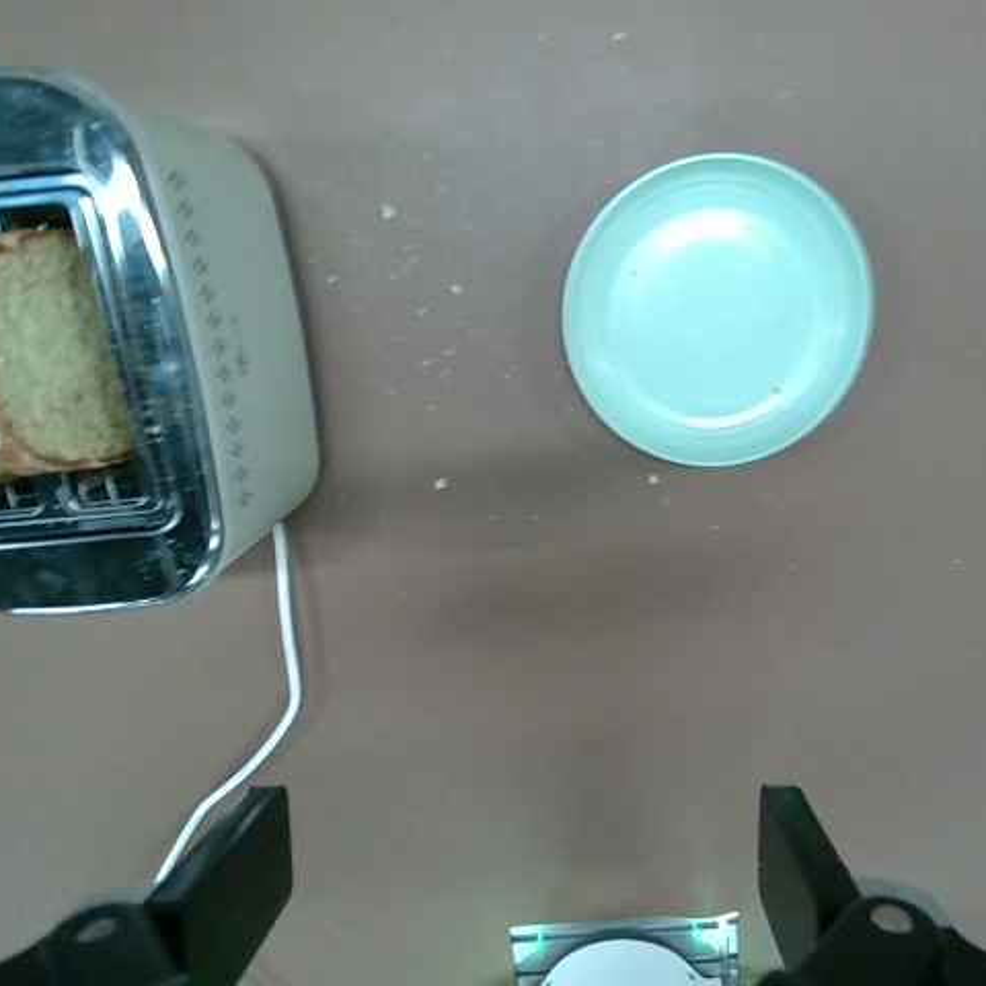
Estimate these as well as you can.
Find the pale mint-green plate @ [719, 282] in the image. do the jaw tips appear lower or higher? The jaw tips are lower in the image.
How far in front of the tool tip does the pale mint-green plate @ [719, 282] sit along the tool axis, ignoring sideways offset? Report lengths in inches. The approach-axis offset between the TCP and the pale mint-green plate is 14.9 inches.
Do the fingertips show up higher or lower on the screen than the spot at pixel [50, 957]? In the photo, the fingertips appear higher than the spot at pixel [50, 957].
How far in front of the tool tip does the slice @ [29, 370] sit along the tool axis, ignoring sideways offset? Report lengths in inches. The approach-axis offset between the TCP and the slice @ [29, 370] is 7.4 inches.
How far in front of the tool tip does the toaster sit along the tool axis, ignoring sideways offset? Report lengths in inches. The approach-axis offset between the TCP and the toaster is 8.5 inches.
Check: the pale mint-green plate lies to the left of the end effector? No
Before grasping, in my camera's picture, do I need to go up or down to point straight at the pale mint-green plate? In the gripper's camera frame, the direction toward the pale mint-green plate is up.
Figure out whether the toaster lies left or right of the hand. To center on the toaster, the arm must translate left.
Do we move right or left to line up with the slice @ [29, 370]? Relative to the gripper, the slice @ [29, 370] is on the left.
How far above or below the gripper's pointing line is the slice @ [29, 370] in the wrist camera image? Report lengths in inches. The gripper-frame vertical offset from the gripper line to the slice @ [29, 370] comes out to 4.1 inches up.
